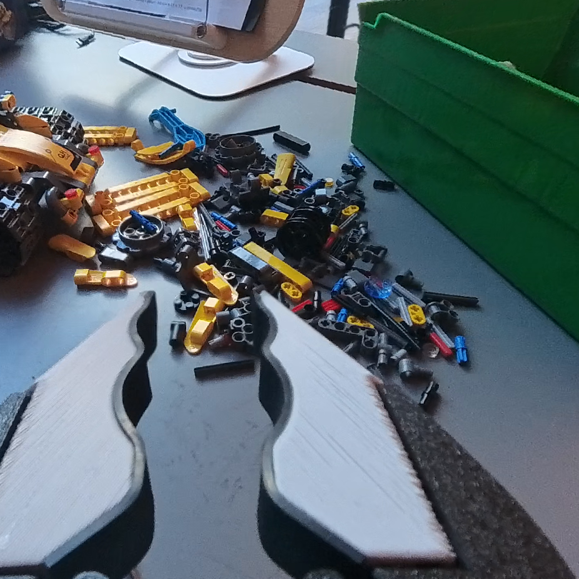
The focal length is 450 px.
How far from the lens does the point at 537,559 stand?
0.067m

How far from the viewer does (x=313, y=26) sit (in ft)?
9.057

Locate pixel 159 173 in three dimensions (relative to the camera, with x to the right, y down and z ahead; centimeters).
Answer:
(-11.5, -9.7, 38.3)

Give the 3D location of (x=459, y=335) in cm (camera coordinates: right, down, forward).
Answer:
(8.7, 2.7, 26.0)

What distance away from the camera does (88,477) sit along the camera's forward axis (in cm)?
6.6

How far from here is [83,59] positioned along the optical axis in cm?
59.7

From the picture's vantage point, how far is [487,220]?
310 millimetres

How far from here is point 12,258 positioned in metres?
0.259

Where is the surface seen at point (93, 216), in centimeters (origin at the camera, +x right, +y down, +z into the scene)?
(-14.9, -5.3, 32.3)

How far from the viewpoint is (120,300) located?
0.853 feet

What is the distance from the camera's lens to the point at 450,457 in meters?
0.083

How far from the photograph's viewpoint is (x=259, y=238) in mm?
304
